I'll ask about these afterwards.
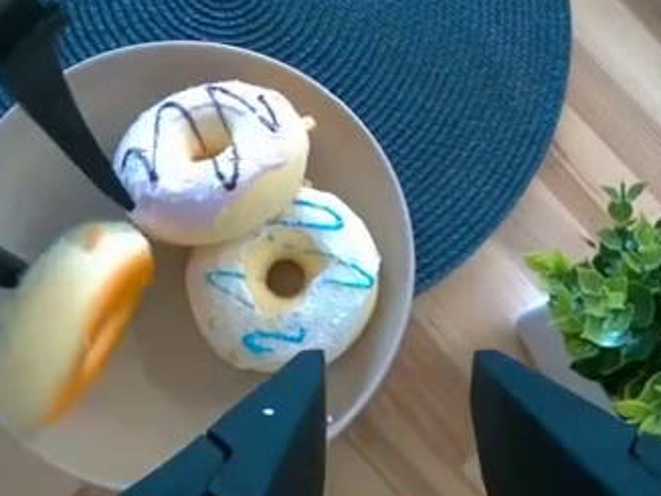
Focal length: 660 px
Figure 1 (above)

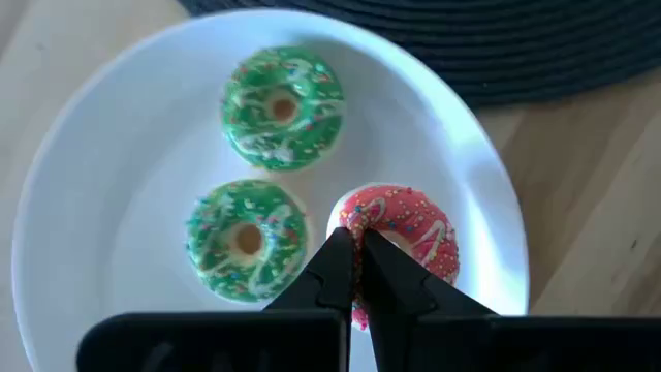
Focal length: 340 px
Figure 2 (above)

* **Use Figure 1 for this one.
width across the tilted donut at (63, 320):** 38 mm
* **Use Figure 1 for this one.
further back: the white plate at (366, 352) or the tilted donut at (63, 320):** The white plate
